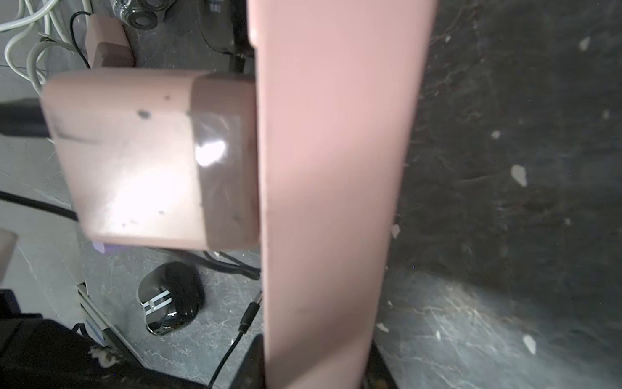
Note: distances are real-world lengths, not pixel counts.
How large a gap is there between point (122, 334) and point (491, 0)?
1.942 ft

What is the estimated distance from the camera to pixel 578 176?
84 millimetres

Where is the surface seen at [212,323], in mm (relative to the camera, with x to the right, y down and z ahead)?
(-88, 107, 258)

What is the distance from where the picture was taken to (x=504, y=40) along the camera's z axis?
0.090 m

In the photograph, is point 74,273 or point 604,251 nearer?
point 604,251

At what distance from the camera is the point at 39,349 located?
5.15 inches

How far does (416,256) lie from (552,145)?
61 millimetres

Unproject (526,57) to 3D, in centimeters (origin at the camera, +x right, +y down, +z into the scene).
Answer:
(6.9, -4.1, 8.7)

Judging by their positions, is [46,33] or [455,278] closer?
[455,278]

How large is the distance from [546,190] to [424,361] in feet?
0.280

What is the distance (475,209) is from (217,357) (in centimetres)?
25.1

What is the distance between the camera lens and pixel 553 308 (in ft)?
0.308

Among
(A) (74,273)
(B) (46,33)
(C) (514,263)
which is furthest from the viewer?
(A) (74,273)

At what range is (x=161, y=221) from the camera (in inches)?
2.55

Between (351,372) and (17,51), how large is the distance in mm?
765

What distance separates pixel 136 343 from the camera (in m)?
0.425

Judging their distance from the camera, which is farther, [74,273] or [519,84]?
[74,273]

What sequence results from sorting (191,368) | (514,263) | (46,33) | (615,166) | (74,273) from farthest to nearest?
(74,273) → (46,33) → (191,368) → (514,263) → (615,166)

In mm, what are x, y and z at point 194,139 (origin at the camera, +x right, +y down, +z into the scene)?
(-23, -10, 56)

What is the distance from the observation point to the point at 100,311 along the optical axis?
544 millimetres

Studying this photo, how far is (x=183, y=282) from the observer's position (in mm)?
248

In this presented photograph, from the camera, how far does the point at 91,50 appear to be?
10.40 inches

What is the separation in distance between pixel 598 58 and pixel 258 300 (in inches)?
8.02
